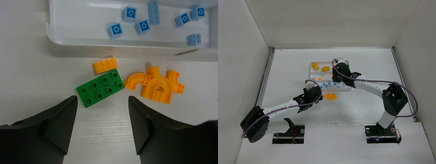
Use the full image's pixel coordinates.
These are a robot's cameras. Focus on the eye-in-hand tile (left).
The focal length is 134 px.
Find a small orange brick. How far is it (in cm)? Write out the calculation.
Pixel: (105, 65)
Opposite edges: (93, 69), (116, 62)
Apparent span = √((116 - 93)² + (69 - 62)²) = 24 px
Physical span ≈ 3.4 cm
Depth = focal length × physical span / apparent span = 134 × 3.4 / 24 = 19.0 cm
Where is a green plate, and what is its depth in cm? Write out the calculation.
Pixel: (100, 87)
Opposite edges: (80, 98), (120, 77)
Apparent span = √((120 - 80)² + (98 - 77)²) = 45 px
Physical span ≈ 6.3 cm
Depth = focal length × physical span / apparent span = 134 × 6.3 / 45 = 18.8 cm
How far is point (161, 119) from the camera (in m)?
0.083
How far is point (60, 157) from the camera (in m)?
0.098
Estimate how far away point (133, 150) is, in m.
0.212
